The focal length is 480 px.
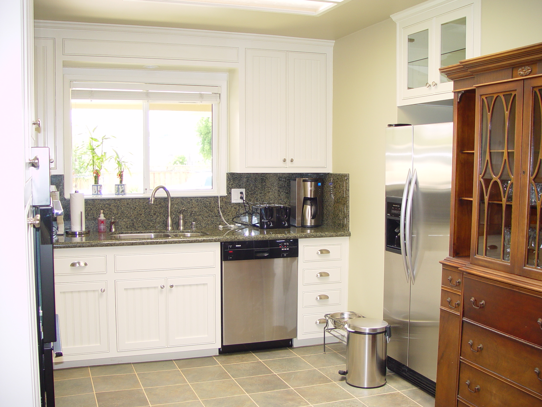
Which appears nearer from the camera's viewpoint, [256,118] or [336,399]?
[336,399]

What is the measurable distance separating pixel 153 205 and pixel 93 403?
163 cm

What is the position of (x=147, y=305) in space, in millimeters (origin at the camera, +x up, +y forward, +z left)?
(-725, 3396, 880)

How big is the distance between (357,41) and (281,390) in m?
2.58

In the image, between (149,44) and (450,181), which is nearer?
(450,181)

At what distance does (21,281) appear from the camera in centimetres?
106

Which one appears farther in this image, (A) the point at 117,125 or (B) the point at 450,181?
(A) the point at 117,125

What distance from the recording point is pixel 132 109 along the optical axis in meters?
3.93

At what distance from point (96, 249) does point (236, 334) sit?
119cm

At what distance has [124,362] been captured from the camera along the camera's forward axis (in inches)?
134

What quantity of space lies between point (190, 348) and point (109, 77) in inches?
86.2

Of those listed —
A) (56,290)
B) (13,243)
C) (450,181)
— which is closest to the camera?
(13,243)

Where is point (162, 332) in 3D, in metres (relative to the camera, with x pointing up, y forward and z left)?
(-0.93, 3.43, 0.78)

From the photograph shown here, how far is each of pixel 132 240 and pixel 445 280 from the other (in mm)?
2054

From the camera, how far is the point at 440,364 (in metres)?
2.58

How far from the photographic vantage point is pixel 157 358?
11.4 feet

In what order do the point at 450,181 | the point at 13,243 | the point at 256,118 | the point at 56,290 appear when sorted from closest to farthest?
the point at 13,243
the point at 450,181
the point at 56,290
the point at 256,118

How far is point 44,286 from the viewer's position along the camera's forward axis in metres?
1.52

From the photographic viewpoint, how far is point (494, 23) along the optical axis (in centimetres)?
254

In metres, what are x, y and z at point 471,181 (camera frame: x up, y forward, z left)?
(0.12, 2.58, -1.08)

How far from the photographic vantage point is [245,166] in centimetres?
387

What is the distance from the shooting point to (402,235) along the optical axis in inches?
117

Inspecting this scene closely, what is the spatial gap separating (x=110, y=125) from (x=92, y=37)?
2.29 ft
